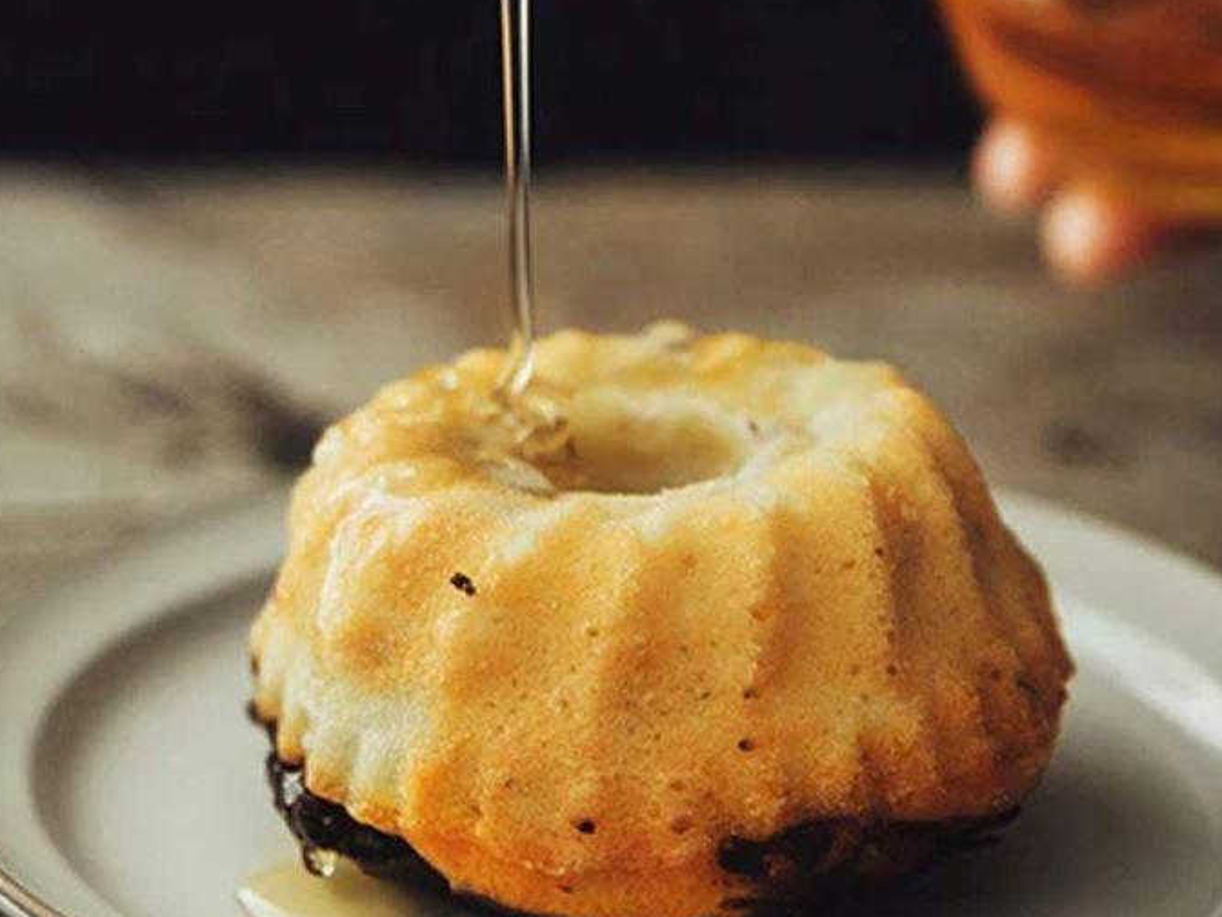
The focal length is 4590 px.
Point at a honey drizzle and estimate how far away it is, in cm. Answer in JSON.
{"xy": [517, 68], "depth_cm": 56.7}
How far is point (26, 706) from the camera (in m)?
0.597
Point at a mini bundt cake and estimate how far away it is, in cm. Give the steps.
Location: (651, 637)
Edges: (251, 637), (1059, 637)
Apparent size = 1059 − 251 = 808 px
Physical size ≈ 9.5 cm
Depth = focal length × physical size / apparent size = 4590 × 9.5 / 808 = 54.0 cm
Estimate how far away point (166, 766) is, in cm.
59.4
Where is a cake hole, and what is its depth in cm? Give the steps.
Location: (646, 443)
Edges: (531, 453), (755, 435)
Apparent size = √((755 − 531)² + (453 − 435)²) = 225 px
Physical size ≈ 2.8 cm
Depth = focal length × physical size / apparent size = 4590 × 2.8 / 225 = 57.1 cm
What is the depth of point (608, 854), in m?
0.528
